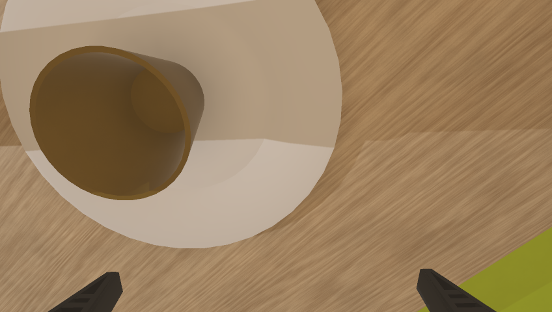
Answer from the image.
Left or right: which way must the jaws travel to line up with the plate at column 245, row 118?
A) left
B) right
A

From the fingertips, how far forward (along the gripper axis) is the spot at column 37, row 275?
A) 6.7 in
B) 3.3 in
A

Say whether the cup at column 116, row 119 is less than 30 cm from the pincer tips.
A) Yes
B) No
A

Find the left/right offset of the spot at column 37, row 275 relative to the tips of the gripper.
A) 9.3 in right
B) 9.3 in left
B

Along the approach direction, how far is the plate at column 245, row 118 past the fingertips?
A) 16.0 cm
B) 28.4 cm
A

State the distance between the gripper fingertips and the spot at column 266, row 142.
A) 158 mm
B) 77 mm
A

